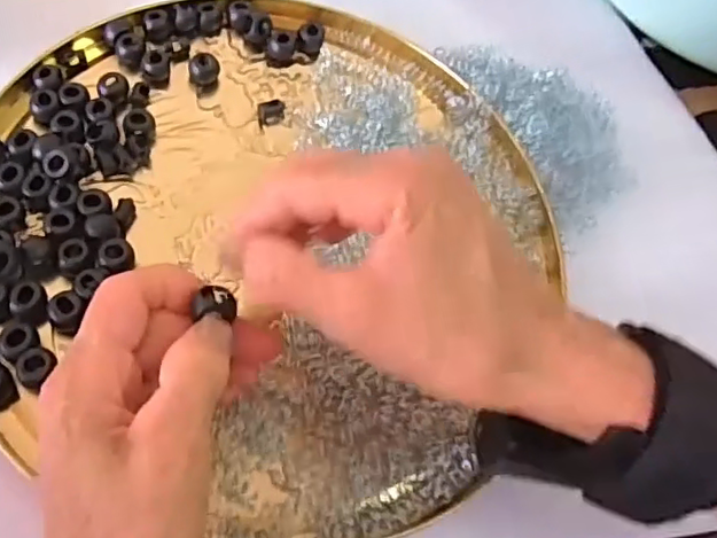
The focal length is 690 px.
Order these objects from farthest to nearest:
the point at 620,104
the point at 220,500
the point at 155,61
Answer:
the point at 620,104
the point at 155,61
the point at 220,500

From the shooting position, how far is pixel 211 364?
9.16 inches

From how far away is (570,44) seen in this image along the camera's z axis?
17.44 inches

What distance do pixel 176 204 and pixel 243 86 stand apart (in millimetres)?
85

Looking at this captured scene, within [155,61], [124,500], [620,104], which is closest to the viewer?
[124,500]

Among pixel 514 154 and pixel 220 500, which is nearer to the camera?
pixel 220 500

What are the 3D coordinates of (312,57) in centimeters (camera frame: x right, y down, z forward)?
(-2.7, -12.4, 39.6)

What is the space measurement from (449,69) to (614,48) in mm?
109

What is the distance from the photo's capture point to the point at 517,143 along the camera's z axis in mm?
388

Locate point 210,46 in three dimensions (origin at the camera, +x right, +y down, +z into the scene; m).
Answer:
(-0.087, -0.131, 0.385)

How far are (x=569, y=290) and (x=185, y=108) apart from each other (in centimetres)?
21.4

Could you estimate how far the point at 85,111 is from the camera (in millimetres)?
337

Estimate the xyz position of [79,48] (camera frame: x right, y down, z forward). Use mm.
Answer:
(-160, -127, 362)

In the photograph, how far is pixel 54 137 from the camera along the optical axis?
32.8 centimetres

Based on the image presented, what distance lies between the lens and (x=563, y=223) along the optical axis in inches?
14.92

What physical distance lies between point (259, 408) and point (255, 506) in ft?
0.123

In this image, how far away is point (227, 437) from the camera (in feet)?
0.976

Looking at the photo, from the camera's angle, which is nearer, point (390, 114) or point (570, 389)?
point (570, 389)

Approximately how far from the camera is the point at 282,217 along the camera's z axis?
0.248m

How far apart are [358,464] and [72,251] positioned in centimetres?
15.6

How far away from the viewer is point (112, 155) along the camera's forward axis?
0.334 meters

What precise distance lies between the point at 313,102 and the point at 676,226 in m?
0.190

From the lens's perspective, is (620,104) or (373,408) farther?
(620,104)
